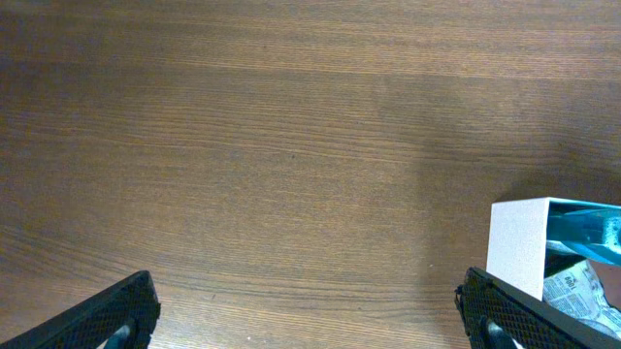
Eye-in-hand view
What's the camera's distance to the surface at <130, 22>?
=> 16.4 in
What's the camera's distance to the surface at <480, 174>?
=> 13.5 in
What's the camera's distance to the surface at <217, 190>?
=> 14.6 in
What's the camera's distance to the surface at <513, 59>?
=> 14.1 in
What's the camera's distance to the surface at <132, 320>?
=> 3.2 in
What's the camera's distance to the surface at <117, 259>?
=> 14.6 in
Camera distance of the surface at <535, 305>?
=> 2.7 in
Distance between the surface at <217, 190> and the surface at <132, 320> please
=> 11.6 in
